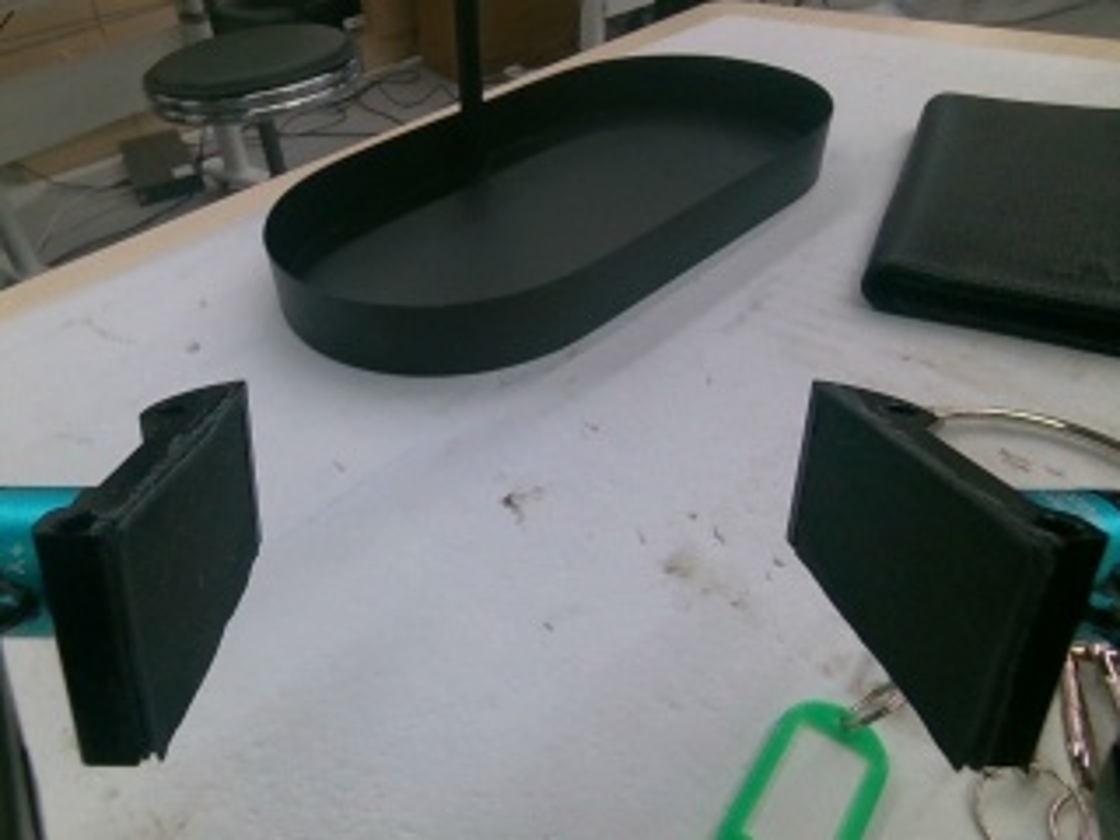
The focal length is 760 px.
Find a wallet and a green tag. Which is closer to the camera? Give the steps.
Wallet: pixel (1041, 225), depth ≈ 28.2 cm
Green tag: pixel (813, 782), depth ≈ 15.6 cm
Depths: 15.6 < 28.2
Closer: green tag
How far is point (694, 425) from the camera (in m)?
0.242
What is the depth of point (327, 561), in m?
0.214
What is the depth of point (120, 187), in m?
2.091
